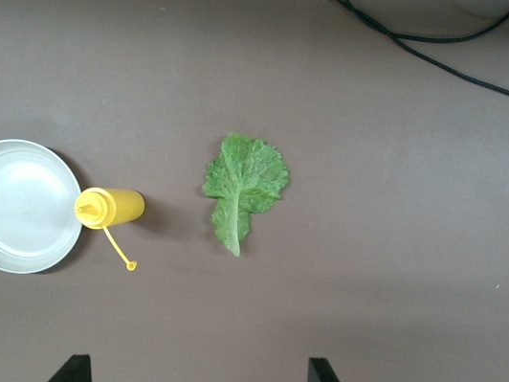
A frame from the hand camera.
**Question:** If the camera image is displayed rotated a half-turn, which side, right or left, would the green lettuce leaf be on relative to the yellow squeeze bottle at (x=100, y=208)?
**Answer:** Left

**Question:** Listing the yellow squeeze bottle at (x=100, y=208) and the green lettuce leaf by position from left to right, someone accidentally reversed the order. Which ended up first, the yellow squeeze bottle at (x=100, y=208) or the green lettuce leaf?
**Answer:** The green lettuce leaf

